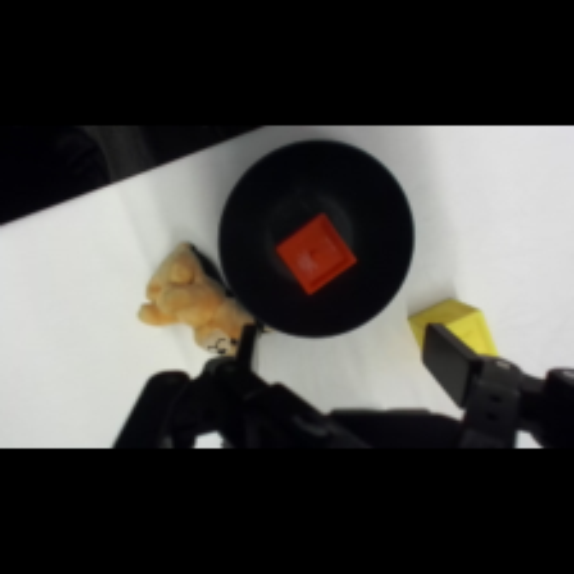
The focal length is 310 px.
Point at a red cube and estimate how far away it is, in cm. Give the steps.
Location: (319, 252)
Edge pixels: (292, 271), (340, 236)
Size in the image = √((340 − 292)² + (271 − 236)²) = 59 px
Physical size ≈ 6.1 cm
Depth = focal length × physical size ÷ size in the image = 310 × 6.1 ÷ 59 = 32.1 cm
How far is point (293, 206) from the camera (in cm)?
32.9
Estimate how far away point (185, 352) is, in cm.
36.2
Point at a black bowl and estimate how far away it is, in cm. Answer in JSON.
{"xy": [257, 211], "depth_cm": 31.8}
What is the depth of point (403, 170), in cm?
32.8
